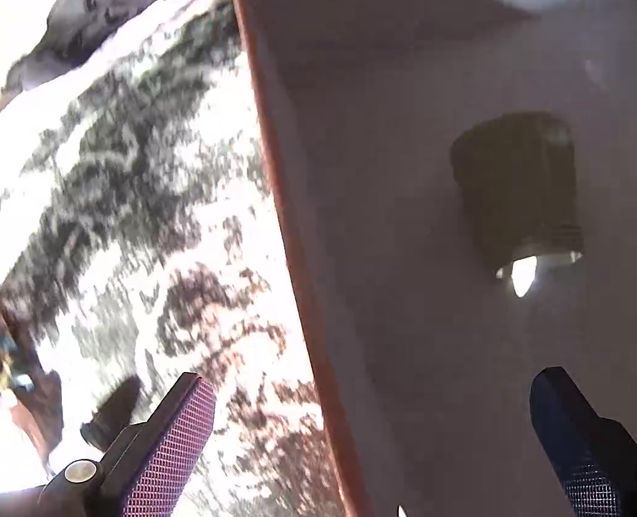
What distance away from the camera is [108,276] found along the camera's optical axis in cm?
25.9

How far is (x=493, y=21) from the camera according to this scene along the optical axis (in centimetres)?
23.9

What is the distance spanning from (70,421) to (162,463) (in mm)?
197

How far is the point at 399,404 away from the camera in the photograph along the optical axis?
187 millimetres

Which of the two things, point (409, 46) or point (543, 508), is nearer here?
point (543, 508)

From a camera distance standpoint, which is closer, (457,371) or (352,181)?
(457,371)

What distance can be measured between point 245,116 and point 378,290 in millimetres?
153

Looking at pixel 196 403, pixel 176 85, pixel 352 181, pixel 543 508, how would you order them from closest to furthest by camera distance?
pixel 196 403 → pixel 543 508 → pixel 352 181 → pixel 176 85

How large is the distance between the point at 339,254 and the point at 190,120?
159 millimetres

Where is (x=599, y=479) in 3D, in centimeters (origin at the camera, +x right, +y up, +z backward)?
(5.2, -4.3, -6.2)

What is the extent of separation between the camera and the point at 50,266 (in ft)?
0.917

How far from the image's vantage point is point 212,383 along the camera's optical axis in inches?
8.36

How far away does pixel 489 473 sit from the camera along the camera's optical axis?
164 millimetres

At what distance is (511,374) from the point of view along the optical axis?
178 mm

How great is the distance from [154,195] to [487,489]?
0.259 metres

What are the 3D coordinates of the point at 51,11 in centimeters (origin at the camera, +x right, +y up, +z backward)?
(-35.5, 30.7, -41.1)

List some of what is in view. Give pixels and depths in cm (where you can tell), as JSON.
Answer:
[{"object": "patterned bedspread", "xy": [118, 213], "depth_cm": 27.8}, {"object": "pink-rimmed box", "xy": [277, 177]}]

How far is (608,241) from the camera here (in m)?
0.186
